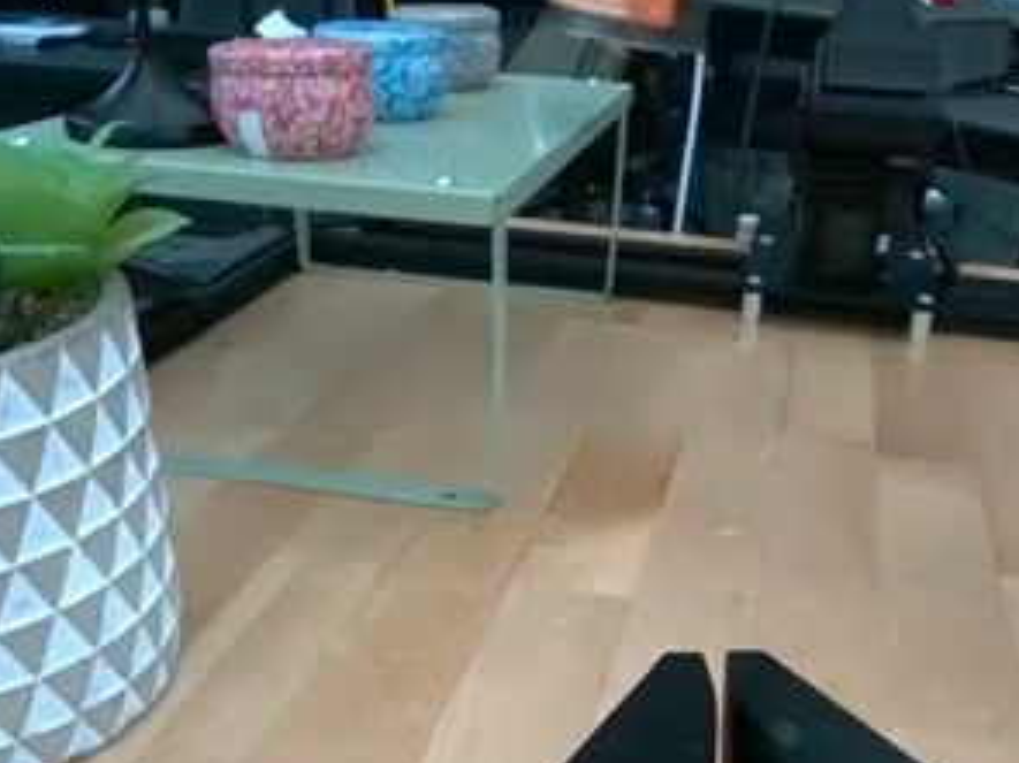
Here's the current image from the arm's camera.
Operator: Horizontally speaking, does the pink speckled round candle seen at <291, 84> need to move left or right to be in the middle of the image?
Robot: right
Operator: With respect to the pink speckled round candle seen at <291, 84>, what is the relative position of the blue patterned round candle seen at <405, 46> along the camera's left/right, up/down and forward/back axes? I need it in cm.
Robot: right 2.5 cm, up 5.4 cm, forward 9.7 cm
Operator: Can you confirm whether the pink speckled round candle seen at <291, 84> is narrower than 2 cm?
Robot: no
